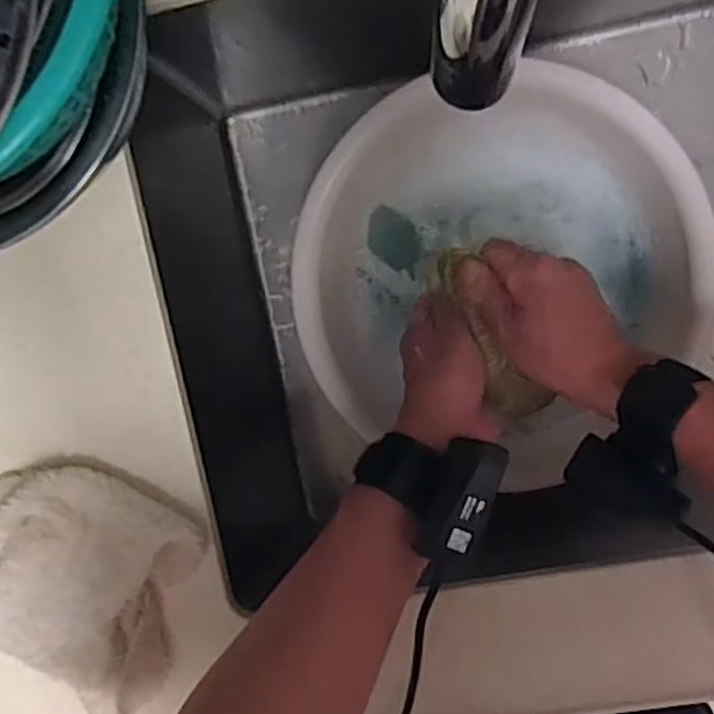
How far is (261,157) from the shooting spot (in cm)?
68.4

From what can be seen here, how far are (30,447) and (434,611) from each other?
28.9 centimetres

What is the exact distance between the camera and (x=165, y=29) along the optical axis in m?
0.668

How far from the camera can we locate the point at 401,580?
0.418 meters

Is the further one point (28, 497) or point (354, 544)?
point (28, 497)

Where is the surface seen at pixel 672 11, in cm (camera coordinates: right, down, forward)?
(26.1, -28.4, 62.7)

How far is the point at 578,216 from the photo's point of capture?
60.0 centimetres

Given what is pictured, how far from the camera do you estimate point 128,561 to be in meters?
0.475

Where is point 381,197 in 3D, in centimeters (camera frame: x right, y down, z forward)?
(2.1, -13.0, 63.0)

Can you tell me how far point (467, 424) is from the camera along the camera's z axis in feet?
1.490

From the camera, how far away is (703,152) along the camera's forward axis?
2.079ft

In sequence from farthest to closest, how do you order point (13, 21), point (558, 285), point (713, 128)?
point (713, 128)
point (558, 285)
point (13, 21)

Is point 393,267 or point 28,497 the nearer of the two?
point 28,497

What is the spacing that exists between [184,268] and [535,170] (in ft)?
1.044

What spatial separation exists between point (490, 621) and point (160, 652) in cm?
22.0

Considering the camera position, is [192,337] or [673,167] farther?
[192,337]

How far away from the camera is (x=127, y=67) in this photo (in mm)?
389

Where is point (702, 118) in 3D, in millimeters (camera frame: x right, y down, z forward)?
(290, -199, 629)

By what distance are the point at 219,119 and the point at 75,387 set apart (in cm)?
28.4

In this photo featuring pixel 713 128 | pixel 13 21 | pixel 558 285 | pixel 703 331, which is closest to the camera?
pixel 13 21

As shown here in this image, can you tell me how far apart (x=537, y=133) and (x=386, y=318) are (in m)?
0.191

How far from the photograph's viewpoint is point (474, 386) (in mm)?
462

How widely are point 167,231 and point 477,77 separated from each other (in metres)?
0.523
